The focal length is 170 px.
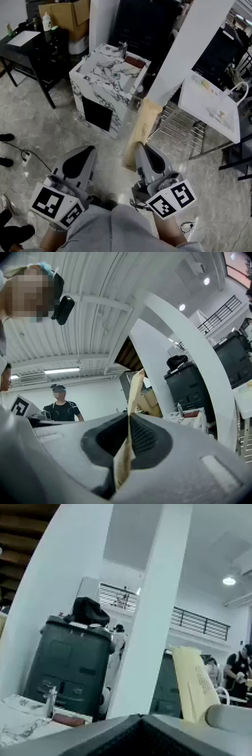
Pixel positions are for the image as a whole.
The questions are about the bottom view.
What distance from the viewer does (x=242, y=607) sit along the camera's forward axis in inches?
261.23

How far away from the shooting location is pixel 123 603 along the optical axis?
6708 mm

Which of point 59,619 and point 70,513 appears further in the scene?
point 70,513

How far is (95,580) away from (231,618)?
7.243 meters

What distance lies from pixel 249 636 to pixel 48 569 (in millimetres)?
7749

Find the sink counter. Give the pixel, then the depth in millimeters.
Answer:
(12, 716), 726 millimeters

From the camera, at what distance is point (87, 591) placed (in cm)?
262.0

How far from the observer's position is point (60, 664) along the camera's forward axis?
1.211 meters

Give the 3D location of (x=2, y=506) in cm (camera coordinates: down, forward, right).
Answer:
(-158.7, 173.8, -161.4)

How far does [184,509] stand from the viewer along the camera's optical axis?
1171 millimetres

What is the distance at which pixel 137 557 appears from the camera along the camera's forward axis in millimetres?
6105

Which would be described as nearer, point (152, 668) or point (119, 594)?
point (152, 668)

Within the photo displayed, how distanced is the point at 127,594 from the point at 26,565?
190.65 inches

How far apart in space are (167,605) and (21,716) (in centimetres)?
100.7

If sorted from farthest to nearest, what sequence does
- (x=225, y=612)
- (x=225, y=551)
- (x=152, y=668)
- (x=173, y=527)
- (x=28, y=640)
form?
(x=225, y=612) → (x=225, y=551) → (x=28, y=640) → (x=173, y=527) → (x=152, y=668)

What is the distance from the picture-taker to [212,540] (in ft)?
15.163

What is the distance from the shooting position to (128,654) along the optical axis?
0.972 meters

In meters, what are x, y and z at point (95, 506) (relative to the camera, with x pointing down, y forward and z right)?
(-1.597, 1.986, -0.407)
